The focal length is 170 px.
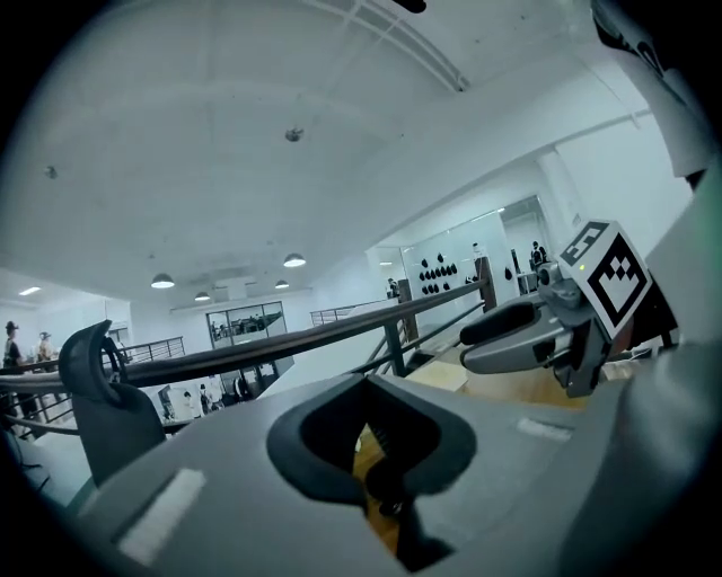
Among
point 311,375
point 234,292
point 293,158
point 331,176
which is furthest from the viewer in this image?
point 234,292

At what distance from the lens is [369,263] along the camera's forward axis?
3.92m

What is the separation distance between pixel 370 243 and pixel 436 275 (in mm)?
2073

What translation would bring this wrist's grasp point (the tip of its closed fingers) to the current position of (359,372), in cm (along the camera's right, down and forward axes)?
(-2.7, 29.8, 58.0)

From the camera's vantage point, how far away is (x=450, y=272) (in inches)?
157.31

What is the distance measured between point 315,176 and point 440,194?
7.306ft

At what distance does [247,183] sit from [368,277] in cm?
312.7

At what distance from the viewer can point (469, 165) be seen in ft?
5.16

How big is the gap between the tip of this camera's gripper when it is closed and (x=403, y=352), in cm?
80.2

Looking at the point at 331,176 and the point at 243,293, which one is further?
the point at 243,293

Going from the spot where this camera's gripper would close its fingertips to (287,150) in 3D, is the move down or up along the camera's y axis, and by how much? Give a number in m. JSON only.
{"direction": "up", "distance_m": 2.212}

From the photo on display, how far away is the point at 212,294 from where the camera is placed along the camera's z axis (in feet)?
14.54

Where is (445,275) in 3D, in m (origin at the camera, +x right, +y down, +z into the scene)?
(2.088, -0.398, 4.119)

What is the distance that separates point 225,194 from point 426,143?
3.43 metres

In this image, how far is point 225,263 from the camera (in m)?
4.09

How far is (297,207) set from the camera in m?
3.40

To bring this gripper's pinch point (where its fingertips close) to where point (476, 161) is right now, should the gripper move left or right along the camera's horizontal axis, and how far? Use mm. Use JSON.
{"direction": "right", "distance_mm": 1324}

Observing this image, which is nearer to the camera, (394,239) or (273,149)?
(273,149)

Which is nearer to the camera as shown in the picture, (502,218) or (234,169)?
(234,169)

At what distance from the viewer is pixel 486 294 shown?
5.427 feet

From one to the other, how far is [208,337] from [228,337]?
66.6 cm

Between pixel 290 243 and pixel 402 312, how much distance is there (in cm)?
453.3

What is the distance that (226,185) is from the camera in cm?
214.7

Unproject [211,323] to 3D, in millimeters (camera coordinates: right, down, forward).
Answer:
(-4838, 1054, 4291)

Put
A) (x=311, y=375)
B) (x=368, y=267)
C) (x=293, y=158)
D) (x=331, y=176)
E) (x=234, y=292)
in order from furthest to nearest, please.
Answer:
(x=234, y=292) > (x=368, y=267) > (x=331, y=176) > (x=293, y=158) > (x=311, y=375)

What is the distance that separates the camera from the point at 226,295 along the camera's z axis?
4.66 m

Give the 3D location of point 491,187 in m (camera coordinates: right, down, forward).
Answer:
(2.604, -2.119, 2.674)
